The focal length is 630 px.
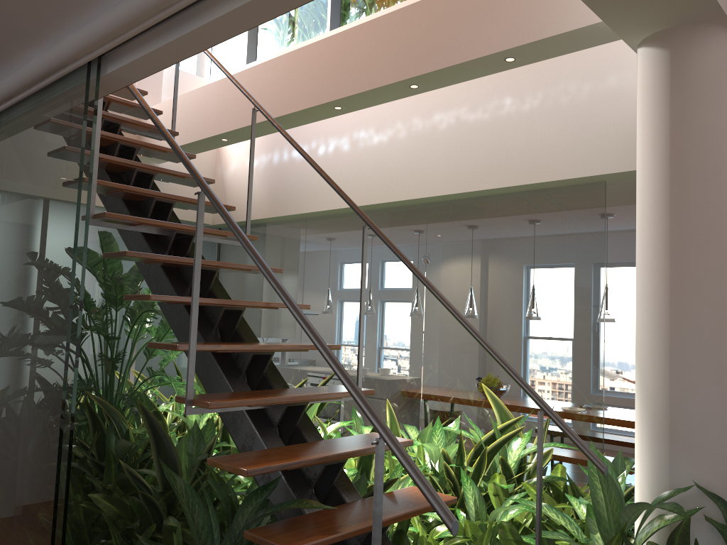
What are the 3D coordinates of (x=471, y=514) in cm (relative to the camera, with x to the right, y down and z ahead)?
(44, 98, 254)

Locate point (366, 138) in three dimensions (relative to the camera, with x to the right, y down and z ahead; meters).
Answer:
(0.02, -0.95, 4.46)

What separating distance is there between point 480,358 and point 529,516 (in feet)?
4.63

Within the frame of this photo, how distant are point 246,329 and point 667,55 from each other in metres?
1.93

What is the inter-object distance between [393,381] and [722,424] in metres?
2.37

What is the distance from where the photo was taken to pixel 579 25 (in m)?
2.62

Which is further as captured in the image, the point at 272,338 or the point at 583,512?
the point at 272,338

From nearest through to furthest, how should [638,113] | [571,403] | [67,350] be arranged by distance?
1. [67,350]
2. [638,113]
3. [571,403]

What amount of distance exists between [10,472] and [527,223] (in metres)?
2.85

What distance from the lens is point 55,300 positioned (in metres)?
2.16

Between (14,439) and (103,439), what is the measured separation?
3.78 feet

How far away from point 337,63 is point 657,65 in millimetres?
1823

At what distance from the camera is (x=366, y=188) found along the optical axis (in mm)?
4418

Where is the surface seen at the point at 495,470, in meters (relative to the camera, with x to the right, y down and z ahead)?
(0.64, 0.96, 3.04)

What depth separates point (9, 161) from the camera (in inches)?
102

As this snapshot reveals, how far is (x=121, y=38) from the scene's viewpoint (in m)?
1.92

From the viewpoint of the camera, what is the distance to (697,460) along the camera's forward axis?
216 centimetres

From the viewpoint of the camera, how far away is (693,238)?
222 cm

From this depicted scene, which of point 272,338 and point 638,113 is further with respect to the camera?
point 272,338

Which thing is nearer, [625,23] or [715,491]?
[715,491]

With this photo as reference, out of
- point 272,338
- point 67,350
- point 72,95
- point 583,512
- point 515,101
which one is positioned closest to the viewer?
point 67,350

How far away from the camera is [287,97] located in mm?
3887

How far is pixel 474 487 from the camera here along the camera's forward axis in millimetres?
2542
